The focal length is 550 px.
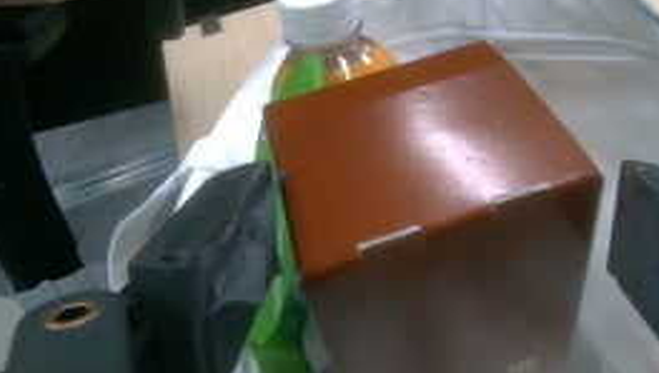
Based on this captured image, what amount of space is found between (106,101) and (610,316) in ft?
4.798

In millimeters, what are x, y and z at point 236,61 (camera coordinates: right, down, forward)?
(-87, -120, 528)

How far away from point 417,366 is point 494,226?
0.132ft

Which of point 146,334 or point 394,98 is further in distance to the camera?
point 394,98

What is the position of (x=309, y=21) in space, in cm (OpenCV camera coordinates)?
(-0.7, -6.3, 20.7)

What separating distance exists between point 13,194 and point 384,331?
473mm

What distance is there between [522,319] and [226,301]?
6.6 cm

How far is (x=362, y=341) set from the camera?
10.4 cm

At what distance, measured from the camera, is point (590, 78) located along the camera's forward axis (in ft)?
0.792

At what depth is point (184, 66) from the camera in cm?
54.3

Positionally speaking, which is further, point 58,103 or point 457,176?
point 58,103

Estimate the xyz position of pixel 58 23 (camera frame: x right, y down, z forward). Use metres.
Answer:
(-0.194, -0.118, 0.413)

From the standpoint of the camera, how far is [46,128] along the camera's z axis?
1484mm

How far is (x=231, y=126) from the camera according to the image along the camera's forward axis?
266 mm

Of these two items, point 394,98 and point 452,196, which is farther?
point 394,98

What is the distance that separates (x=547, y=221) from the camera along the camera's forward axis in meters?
0.093

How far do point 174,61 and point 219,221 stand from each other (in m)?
0.510

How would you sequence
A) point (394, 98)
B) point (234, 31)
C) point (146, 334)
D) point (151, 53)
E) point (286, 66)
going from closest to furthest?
point (146, 334) < point (394, 98) < point (286, 66) < point (234, 31) < point (151, 53)

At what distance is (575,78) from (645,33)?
0.239ft

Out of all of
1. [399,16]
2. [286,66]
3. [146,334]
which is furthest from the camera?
[399,16]

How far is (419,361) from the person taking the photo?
0.113 metres

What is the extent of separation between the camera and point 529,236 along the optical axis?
0.095 meters

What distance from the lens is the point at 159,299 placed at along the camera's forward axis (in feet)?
0.230
